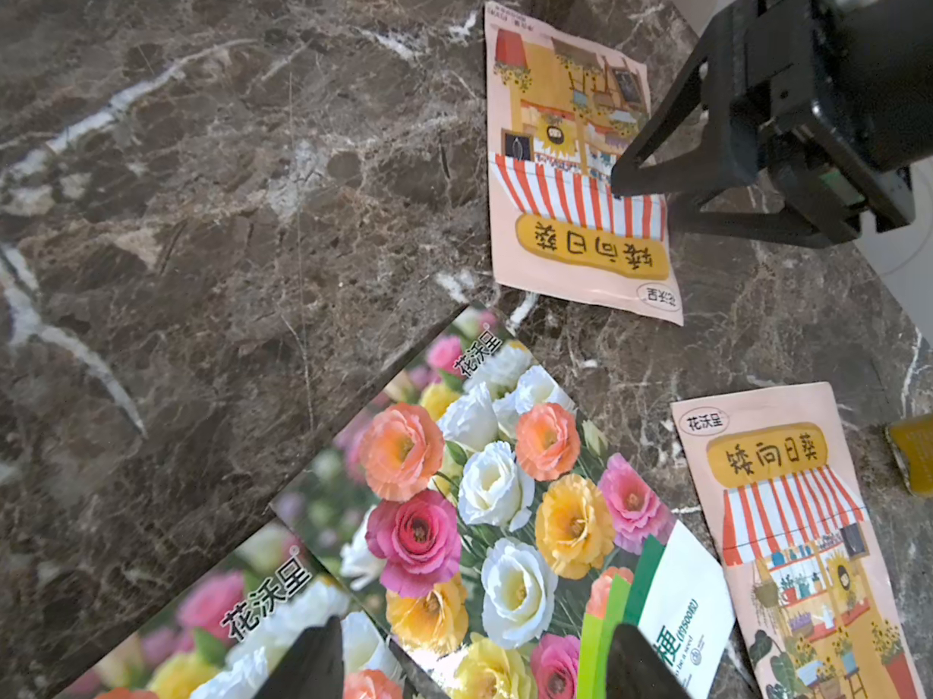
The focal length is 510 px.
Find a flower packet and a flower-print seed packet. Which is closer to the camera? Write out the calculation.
Flower packet: pixel (786, 514), depth ≈ 25.2 cm
Flower-print seed packet: pixel (472, 505), depth ≈ 19.1 cm
Comparison: 19.1 < 25.2
Closer to the camera: flower-print seed packet
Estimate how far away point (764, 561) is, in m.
0.238
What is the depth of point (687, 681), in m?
0.206
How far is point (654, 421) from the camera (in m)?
0.243
